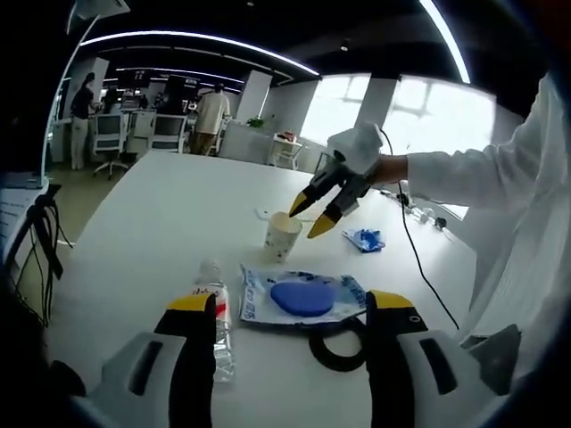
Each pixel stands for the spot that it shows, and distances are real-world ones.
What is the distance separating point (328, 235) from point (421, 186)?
0.309m

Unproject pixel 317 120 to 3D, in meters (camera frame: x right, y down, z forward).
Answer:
(0.623, -2.163, 4.061)

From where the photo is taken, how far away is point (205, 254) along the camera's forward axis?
1.036ft

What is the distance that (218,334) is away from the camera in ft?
0.498

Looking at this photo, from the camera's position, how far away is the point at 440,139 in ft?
5.868

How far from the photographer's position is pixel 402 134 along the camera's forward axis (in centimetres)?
230.4

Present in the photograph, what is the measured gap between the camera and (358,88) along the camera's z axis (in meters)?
3.031

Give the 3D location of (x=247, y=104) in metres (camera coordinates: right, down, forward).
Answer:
(-1.318, -3.268, 4.956)

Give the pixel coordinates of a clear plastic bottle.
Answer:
[221,312]

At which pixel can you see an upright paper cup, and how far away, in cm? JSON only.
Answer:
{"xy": [282, 236], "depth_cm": 33.1}

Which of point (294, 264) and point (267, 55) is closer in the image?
point (294, 264)

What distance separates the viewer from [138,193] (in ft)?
1.302

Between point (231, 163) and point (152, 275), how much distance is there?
2.537 feet

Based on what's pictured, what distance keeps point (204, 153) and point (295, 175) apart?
2035 millimetres

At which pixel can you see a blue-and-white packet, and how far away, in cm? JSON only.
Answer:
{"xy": [302, 297], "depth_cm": 27.7}

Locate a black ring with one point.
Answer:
[337,349]

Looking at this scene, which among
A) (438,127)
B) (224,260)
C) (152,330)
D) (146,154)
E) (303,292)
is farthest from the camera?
(438,127)

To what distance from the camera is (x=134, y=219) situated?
1.009 feet

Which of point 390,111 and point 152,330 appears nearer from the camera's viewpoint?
point 152,330

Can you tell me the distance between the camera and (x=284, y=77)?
15.901 ft

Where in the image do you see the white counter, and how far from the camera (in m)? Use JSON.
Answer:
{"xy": [169, 214], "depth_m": 0.376}

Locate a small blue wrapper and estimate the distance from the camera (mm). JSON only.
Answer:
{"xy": [364, 239], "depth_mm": 553}

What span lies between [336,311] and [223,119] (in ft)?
9.280
